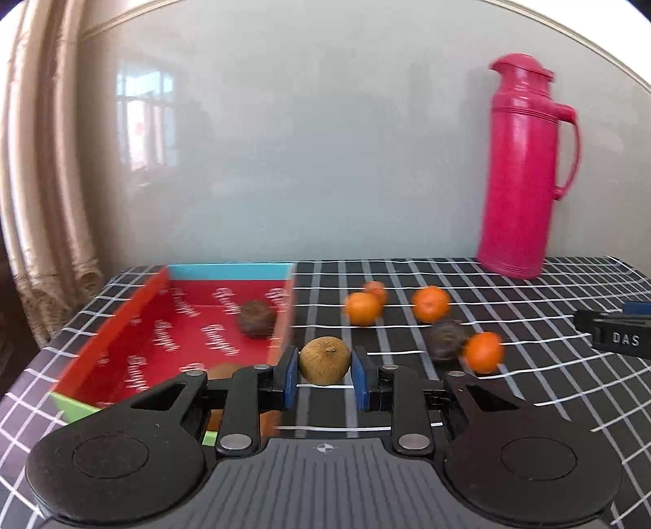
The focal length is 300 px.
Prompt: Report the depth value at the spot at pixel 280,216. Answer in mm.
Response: 524 mm.

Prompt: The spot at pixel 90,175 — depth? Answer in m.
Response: 0.470 m.

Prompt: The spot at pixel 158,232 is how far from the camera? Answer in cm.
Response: 53.0 cm.

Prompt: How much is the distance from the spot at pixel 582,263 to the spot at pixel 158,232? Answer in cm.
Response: 90.4 cm.

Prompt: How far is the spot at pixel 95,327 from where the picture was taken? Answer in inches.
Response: 12.6 in.

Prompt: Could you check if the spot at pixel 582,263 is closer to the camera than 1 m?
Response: Yes.

